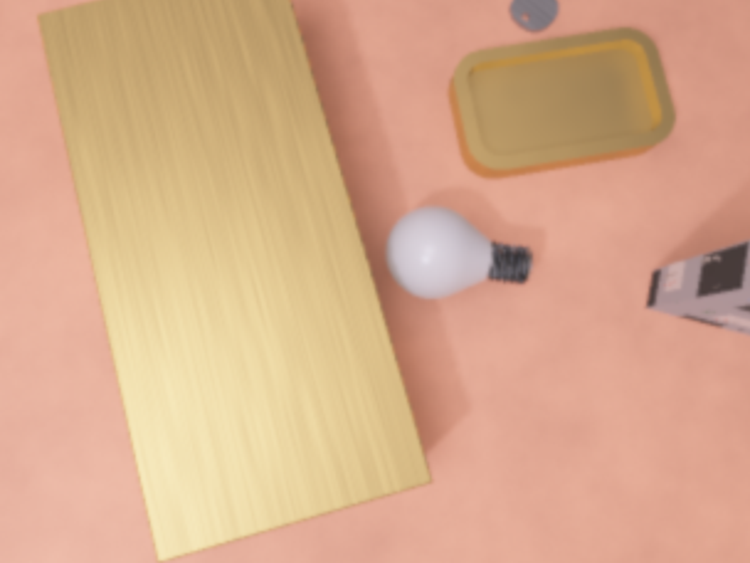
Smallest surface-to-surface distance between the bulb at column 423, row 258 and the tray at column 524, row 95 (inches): 1.1
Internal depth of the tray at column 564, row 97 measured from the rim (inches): 0.3
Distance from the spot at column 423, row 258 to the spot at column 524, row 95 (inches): 4.0
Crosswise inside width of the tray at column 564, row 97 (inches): 1.7
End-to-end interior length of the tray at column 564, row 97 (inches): 3.2
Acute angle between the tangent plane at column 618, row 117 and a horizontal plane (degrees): 0
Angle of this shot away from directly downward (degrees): 9
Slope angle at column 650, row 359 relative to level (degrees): 0
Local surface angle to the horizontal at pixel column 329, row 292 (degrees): 0
